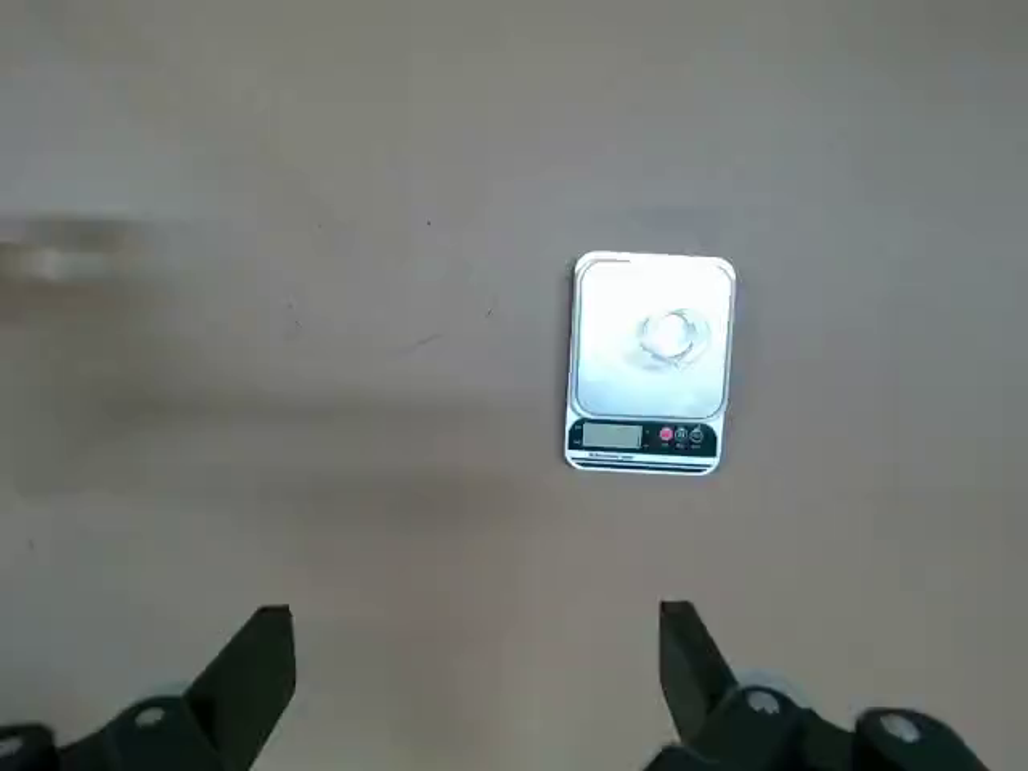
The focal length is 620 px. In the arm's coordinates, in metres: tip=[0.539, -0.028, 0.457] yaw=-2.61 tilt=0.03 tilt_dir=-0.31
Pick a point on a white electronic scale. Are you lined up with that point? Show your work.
White electronic scale: at (617, 363)
Where the gripper would land: (518, 401)
Gap right in the image ≈ 0.090 m
Gap up in the image ≈ 0.037 m
Image right, in the arm's axes = (cos(yaw), sin(yaw)) = (cos(-2.61), sin(-2.61)) = (-0.862, -0.507)
Image up, in the arm's axes = (-sin(yaw), cos(yaw)) = (0.507, -0.862)
Move = gap right * image right + gap up * image up = 0.090 * (-0.862, -0.507) + 0.037 * (0.507, -0.862) = (-0.059, -0.078) m
Target = tip + move = (0.539, -0.028) + (-0.059, -0.078) = (0.480, -0.106) m
Length of the move = sqrt((-0.059)^2 + (-0.078)^2) = 0.098 m
Lined up (within 0.02 m)? 0.098 >= 0.02, so no
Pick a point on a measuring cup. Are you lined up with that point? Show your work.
Measuring cup: at (675, 336)
Where the gripper would land: (518, 401)
Gap right in the image ≈ 0.142 m
Gap up in the image ≈ 0.062 m
Image right, in the arm's axes = (cos(yaw), sin(yaw)) = (cos(-2.61), sin(-2.61)) = (-0.862, -0.507)
Image up, in the arm's axes = (-sin(yaw), cos(yaw)) = (0.507, -0.862)
Move = gap right * image right + gap up * image up = 0.142 * (-0.862, -0.507) + 0.062 * (0.507, -0.862) = (-0.091, -0.125) m
Target = tip + move = (0.539, -0.028) + (-0.091, -0.125) = (0.448, -0.153) m
Length of the move = sqrt((-0.091)^2 + (-0.125)^2) = 0.155 m
Lined up (within 0.02 m)? 0.155 >= 0.02, so no
